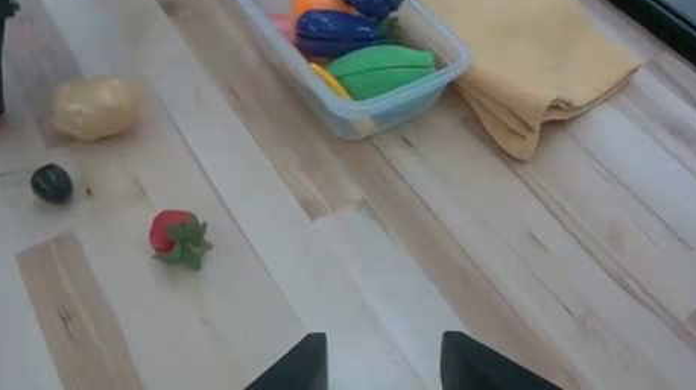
Is the small dark berry located at [52, 184] left or right of the robot hand?
left
Tell me whether the strawberry located at [177, 232] sits left of the fingers. True or false?
true
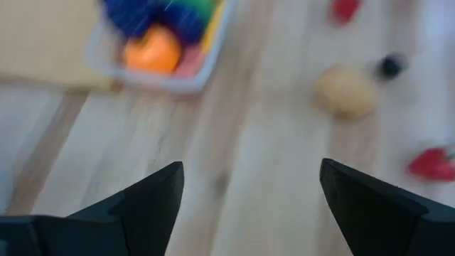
Is the red toy strawberry located at [434, 166] left or right of the robot hand?
right
